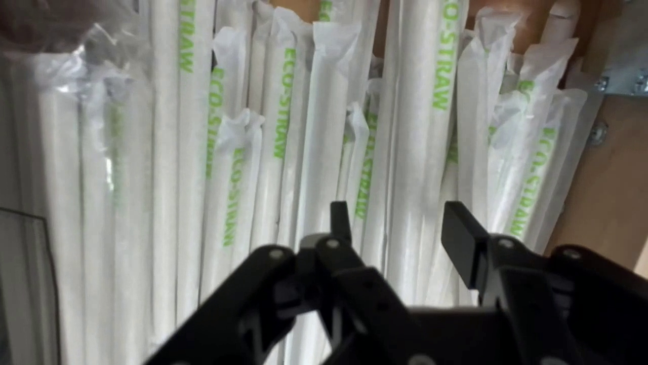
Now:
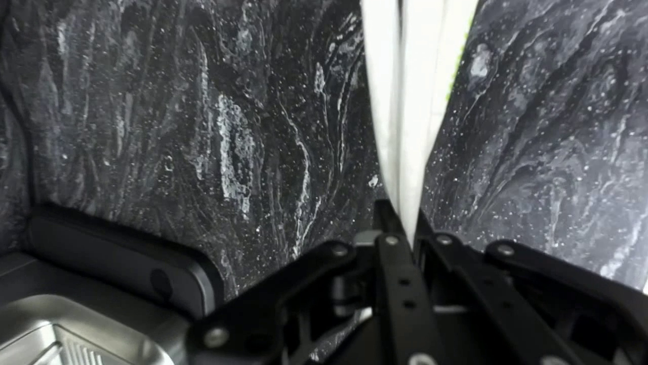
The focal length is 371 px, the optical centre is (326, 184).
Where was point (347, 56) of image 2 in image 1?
out of view
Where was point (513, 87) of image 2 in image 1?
out of view
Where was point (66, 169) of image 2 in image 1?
out of view
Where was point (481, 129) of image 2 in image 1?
out of view
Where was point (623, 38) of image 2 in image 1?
out of view
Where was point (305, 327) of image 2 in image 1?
on the gripper
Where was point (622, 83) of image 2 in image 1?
out of view
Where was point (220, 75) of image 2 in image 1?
out of view
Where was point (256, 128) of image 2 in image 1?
out of view
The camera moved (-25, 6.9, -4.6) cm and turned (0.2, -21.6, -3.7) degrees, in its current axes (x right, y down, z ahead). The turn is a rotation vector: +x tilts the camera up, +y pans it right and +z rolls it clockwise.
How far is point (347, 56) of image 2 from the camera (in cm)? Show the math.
Same point in image 1: out of view, so can't triangulate
Depth ≈ 23.8 cm
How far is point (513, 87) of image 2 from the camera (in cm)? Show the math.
Same point in image 1: out of view, so can't triangulate
Depth ≈ 20.2 cm
